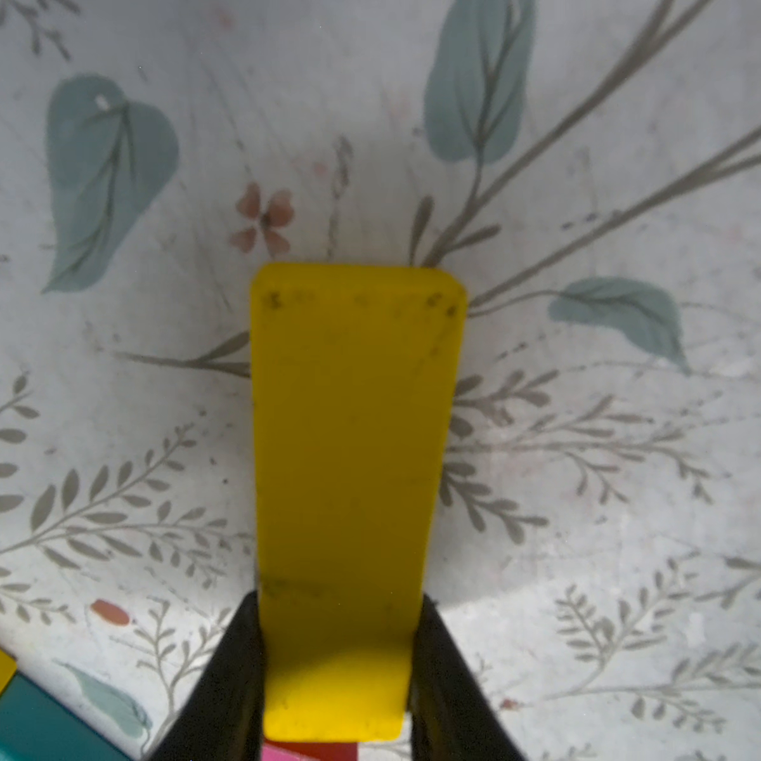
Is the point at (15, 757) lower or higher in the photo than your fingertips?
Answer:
Lower
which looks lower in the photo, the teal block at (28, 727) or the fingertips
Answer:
The teal block at (28, 727)
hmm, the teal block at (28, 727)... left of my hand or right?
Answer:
Left
